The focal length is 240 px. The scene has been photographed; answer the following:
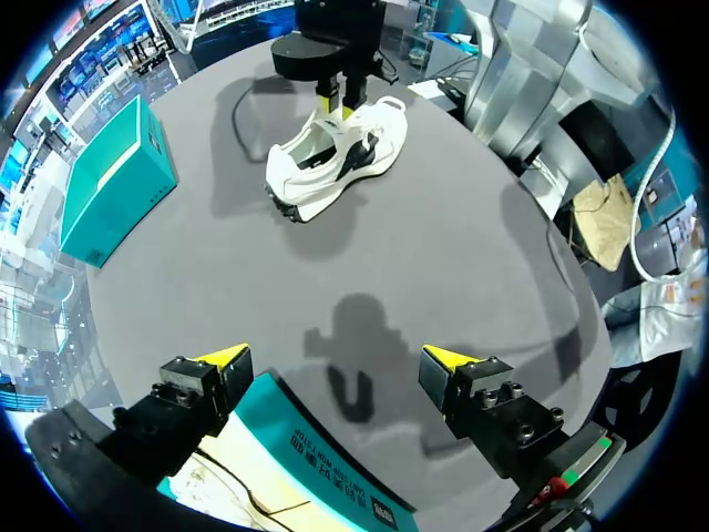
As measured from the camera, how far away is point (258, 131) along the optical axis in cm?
41.3

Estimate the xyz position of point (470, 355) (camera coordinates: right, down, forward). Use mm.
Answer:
(187, 137, 303)

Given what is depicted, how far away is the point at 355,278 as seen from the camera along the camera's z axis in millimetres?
333

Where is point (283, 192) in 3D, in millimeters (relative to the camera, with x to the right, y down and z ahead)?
(-84, -96, 290)

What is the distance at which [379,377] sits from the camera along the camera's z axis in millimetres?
295

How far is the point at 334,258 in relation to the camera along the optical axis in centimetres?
34.0

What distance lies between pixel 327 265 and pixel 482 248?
0.851 ft

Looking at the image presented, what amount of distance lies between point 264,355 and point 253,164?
33.3cm

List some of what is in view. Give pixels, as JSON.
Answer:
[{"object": "sneaker", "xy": [334, 155]}]

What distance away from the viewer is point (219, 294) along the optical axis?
1.052 feet

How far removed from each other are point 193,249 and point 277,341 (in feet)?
0.71

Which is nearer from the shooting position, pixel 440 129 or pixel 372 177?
pixel 372 177

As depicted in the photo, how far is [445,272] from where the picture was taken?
1.108 feet

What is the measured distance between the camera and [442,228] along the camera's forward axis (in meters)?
0.36

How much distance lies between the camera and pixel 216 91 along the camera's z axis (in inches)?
18.65

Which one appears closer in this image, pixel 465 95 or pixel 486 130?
pixel 486 130

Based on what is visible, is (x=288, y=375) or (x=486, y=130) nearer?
(x=288, y=375)

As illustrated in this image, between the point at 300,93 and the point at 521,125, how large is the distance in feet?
2.25
